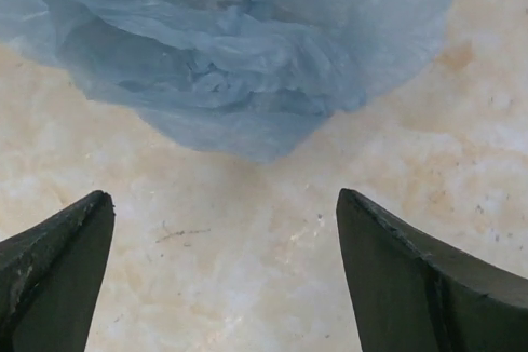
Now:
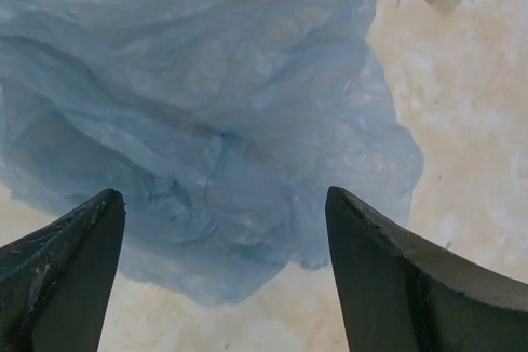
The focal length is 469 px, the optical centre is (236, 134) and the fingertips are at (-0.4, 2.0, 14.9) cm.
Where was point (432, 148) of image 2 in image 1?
out of view
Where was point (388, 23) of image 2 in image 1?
out of view
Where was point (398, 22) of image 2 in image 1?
out of view
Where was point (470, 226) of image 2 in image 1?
out of view
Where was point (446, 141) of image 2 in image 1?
out of view
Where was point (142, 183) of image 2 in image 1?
[185, 66]
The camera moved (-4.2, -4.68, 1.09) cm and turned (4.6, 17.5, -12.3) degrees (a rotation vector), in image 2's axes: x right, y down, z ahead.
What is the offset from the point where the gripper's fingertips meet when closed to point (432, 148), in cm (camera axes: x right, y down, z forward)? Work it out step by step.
In image 1: out of view, so can't triangulate
Estimated depth ≈ 29.3 cm
Right of the camera = (x - centre x) × depth / focal length = (432 - 236) × 29.3 / 469 = 12.2 cm
Down from the camera = (y - centre y) × depth / focal length = (148 - 134) × 29.3 / 469 = 0.9 cm
From the fingertips = (right, down, depth) - fingertips = (12.2, 0.9, 29.3) - (-0.4, 2.0, 14.9) = (12.6, -1.1, 14.4) cm
Between the fingers? no
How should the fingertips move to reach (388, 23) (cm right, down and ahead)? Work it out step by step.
In image 1: out of view, so can't triangulate
Estimated depth ≈ 28.2 cm
Right of the camera = (x - centre x) × depth / focal length = (388 - 236) × 28.2 / 469 = 9.1 cm
Down from the camera = (y - centre y) × depth / focal length = (23 - 134) × 28.2 / 469 = -6.7 cm
From the fingertips = (right, down, depth) - fingertips = (9.1, -6.7, 28.2) - (-0.4, 2.0, 14.9) = (9.5, -8.7, 13.3) cm
Between the fingers? no
